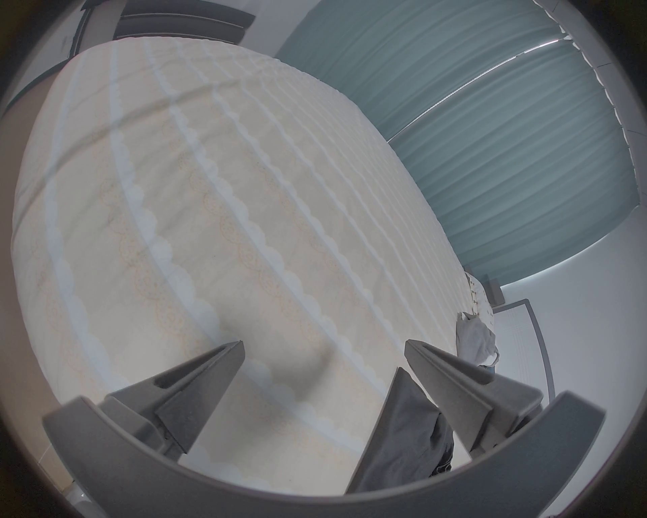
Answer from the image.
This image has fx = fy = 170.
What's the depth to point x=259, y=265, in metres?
0.146 m
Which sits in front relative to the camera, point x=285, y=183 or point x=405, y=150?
point x=285, y=183
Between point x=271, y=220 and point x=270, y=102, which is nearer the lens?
point x=271, y=220
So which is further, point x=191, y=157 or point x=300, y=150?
point x=300, y=150
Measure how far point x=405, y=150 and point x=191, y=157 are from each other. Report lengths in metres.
1.558 m
